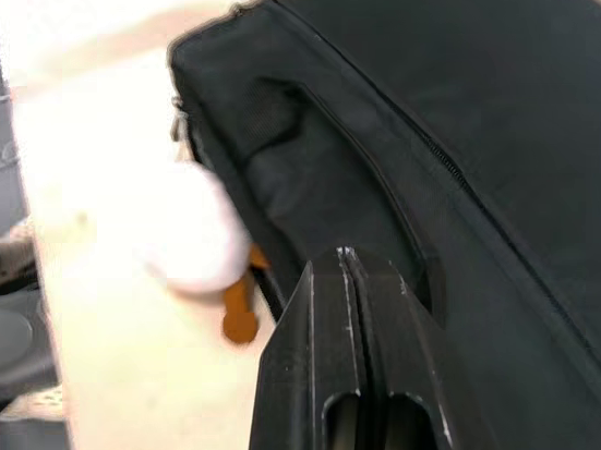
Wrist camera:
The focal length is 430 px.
depth at pixel (338,64) - 27.2cm
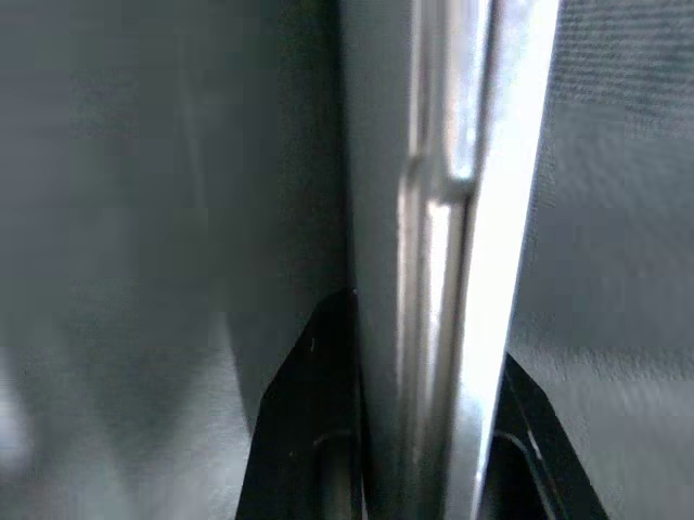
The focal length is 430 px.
depth at pixel (264,442) - 6.1cm
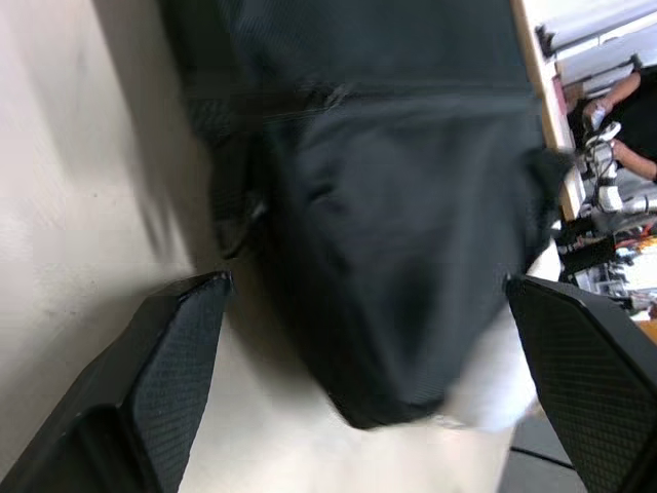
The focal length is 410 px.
depth at pixel (602,323) - 7.1cm
